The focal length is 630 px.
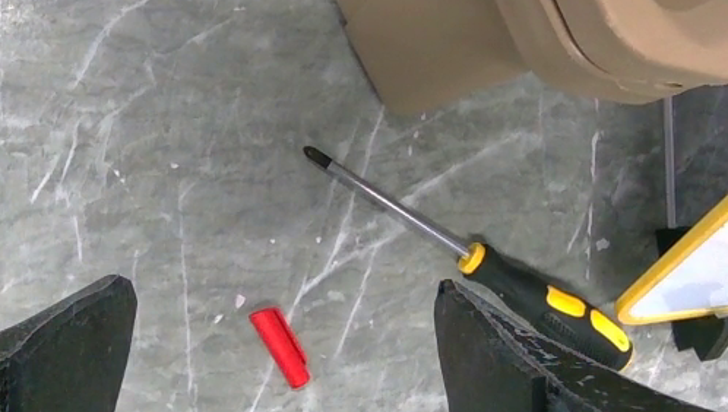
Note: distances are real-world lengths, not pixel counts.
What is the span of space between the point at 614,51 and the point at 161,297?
220 millimetres

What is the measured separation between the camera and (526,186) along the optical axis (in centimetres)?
35.3

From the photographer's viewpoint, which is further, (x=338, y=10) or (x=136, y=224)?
(x=338, y=10)

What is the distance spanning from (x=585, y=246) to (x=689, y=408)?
29.4cm

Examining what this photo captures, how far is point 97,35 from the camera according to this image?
0.286m

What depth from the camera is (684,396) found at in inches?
14.92

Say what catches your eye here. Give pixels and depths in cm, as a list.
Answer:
- red marker cap (279, 348): 29.6 cm

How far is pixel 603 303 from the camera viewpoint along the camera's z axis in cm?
36.5

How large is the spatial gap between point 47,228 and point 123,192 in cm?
3.8

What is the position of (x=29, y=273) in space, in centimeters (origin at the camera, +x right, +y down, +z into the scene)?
(-15.1, 3.1, 27.1)

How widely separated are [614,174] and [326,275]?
0.585 feet

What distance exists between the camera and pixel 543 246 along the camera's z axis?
0.355 metres

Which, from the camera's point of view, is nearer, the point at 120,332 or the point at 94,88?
the point at 120,332

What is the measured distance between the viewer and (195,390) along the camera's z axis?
0.956 ft

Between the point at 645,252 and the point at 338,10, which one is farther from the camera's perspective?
the point at 645,252

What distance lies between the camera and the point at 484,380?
0.361ft

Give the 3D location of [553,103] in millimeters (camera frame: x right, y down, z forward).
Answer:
(104, -57, 361)

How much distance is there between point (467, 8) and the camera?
0.701 feet
